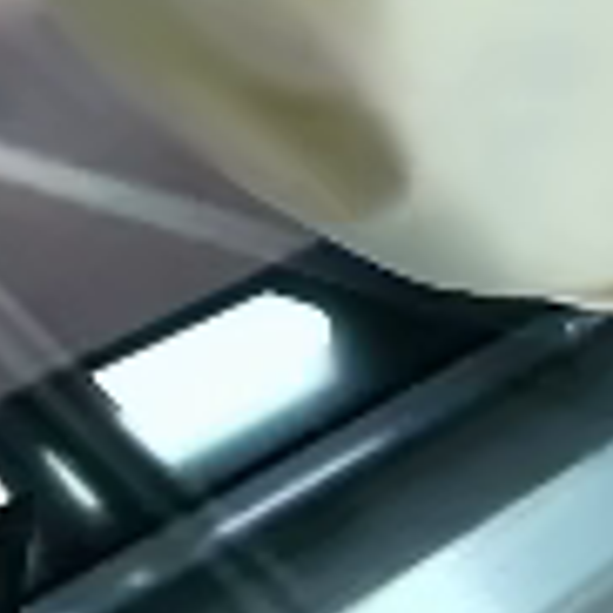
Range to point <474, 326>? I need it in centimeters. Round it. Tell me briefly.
Maybe 32cm.
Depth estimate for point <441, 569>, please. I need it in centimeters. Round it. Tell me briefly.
Maybe 34cm.
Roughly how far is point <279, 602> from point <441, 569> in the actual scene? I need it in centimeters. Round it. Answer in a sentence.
I get 4cm.
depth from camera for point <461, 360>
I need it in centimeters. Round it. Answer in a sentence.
Its depth is about 32cm.
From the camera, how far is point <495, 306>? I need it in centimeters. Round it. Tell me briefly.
Roughly 32cm from the viewpoint.
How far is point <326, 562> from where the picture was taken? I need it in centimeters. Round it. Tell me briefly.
Estimated at 32cm.
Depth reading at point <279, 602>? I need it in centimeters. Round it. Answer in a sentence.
It's 31cm away.
